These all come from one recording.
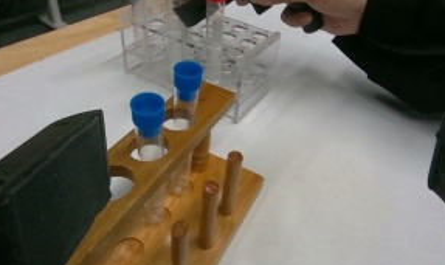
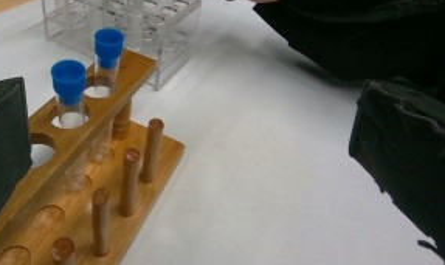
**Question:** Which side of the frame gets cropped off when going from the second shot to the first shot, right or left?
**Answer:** right

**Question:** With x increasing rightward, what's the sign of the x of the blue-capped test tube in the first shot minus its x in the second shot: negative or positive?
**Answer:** positive

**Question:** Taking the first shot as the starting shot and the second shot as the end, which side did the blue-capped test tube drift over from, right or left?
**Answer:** right

